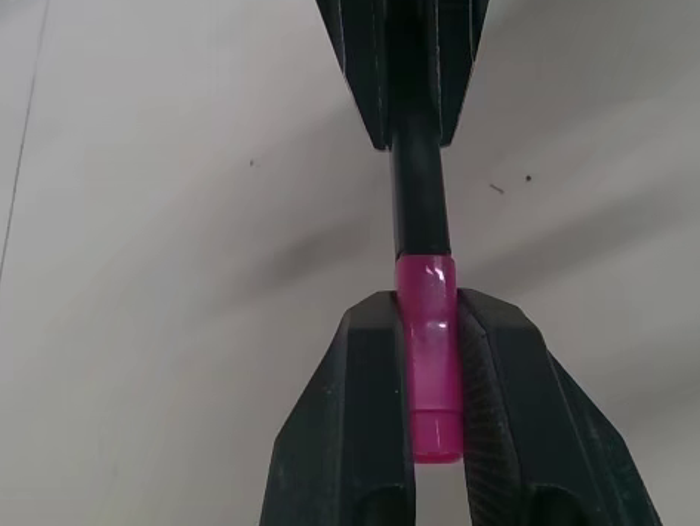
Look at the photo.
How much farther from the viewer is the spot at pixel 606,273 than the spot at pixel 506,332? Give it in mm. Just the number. 87
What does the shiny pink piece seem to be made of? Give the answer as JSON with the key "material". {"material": "plastic"}
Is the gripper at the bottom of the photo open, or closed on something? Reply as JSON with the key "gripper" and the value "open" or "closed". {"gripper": "closed"}
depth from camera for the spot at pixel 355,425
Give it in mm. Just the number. 65
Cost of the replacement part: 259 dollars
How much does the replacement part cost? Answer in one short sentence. The replacement part costs 259 dollars.
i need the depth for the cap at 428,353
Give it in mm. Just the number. 89
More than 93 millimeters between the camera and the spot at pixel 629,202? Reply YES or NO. YES
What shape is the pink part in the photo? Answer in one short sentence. It is roughly a cylinder, like a short tube.
